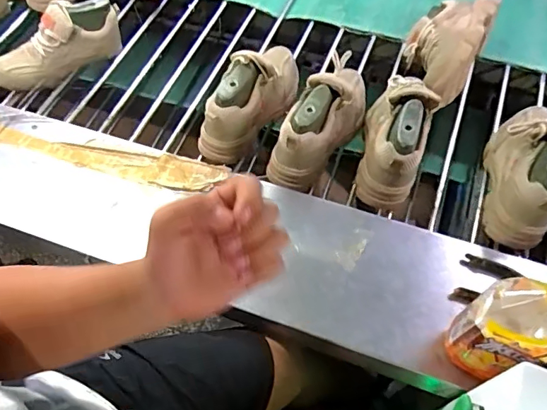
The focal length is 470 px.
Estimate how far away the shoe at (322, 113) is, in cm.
82.5
